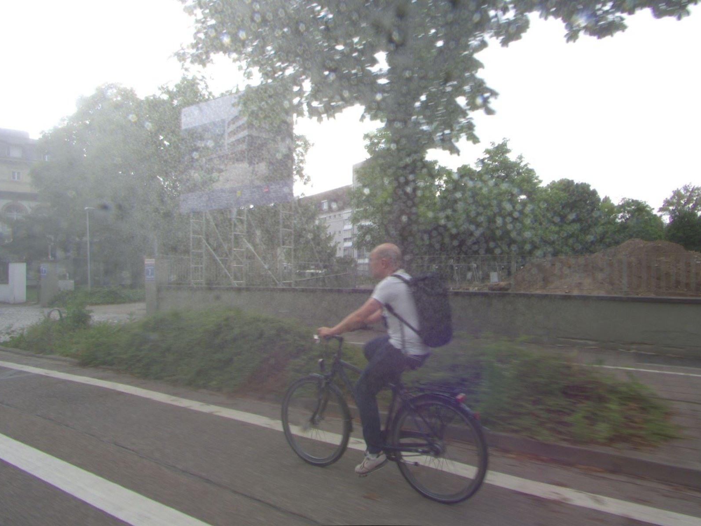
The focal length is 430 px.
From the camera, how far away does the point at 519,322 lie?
28.0 ft

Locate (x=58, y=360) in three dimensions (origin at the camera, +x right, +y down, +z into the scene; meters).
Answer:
(-5.44, 1.76, 8.24)

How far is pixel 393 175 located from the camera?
5283 millimetres

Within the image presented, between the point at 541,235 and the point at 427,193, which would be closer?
the point at 427,193

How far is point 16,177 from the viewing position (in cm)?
6311

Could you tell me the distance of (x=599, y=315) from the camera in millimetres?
7756

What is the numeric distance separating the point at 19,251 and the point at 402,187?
119 feet

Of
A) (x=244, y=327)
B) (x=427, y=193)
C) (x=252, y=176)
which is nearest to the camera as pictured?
(x=427, y=193)

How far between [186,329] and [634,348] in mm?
7834

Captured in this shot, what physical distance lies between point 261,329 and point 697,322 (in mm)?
7230

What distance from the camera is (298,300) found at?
1166 cm

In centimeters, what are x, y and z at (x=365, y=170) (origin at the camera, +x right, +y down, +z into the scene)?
(21, -116, 563)

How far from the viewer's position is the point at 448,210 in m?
46.7

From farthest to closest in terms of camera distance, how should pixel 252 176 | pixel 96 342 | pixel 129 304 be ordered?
1. pixel 129 304
2. pixel 252 176
3. pixel 96 342

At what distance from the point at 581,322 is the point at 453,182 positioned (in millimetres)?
30452

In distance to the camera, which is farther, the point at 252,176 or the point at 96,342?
the point at 252,176

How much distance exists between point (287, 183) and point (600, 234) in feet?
244

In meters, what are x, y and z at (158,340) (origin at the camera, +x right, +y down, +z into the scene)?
(-3.23, 1.27, 7.42)

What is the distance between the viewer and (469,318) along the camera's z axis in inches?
105

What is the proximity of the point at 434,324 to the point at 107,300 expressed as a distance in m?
20.7

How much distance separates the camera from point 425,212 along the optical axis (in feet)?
19.7

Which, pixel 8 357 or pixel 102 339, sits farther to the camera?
pixel 8 357

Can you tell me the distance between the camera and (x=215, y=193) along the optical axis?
1431 centimetres
